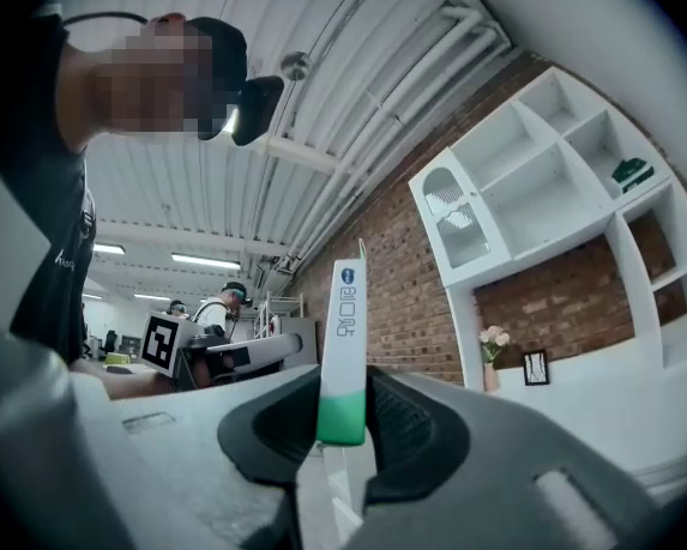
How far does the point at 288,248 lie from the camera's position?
3235mm

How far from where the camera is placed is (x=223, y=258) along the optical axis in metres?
3.390

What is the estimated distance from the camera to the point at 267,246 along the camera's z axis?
10.060 feet

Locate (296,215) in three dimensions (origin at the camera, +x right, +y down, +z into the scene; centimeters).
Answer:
(-70.1, -89.7, 260.9)

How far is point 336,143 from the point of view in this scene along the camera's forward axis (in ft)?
5.450

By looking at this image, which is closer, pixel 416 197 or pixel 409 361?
pixel 416 197

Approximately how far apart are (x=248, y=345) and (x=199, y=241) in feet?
10.914

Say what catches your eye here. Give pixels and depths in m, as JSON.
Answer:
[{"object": "box", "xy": [344, 352], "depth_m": 0.099}]

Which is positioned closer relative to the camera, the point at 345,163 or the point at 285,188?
the point at 345,163

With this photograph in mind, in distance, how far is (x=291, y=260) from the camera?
10.247 ft

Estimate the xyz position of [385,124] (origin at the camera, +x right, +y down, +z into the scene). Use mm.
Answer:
(333, -1227, 1207)

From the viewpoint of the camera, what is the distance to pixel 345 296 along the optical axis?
116mm

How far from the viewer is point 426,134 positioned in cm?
125.3

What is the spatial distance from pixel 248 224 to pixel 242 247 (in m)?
0.493

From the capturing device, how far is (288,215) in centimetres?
258.3

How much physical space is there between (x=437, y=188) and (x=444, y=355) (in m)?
0.975

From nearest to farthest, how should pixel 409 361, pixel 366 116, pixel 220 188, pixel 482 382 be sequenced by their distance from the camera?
pixel 482 382, pixel 409 361, pixel 366 116, pixel 220 188

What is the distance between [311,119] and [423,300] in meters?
1.860
